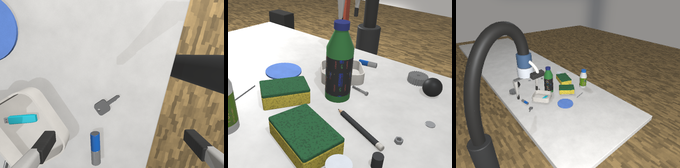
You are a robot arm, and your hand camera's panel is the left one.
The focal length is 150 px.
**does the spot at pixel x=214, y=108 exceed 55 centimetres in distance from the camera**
yes

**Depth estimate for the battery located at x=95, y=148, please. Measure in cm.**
The camera is 22 centimetres from the battery located at x=95, y=148.

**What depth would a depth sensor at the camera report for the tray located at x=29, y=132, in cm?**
Its depth is about 23 centimetres.

